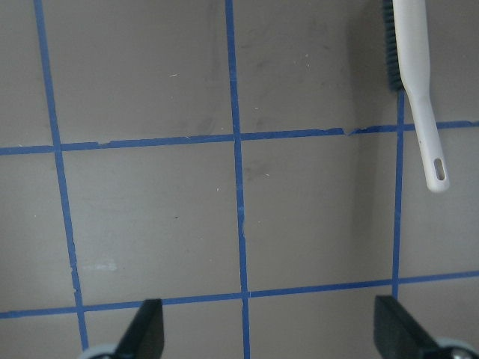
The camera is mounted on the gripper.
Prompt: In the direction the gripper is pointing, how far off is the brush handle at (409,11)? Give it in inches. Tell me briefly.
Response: Still 11.4in.

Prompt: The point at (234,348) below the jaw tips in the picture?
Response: Yes.

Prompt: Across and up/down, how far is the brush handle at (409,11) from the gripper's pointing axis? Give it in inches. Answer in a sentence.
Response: It's 7.5in right and 9.3in up in the gripper's frame.

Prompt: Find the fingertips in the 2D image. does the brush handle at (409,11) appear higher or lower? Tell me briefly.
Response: In the 2D image, the brush handle at (409,11) appears higher than the fingertips.

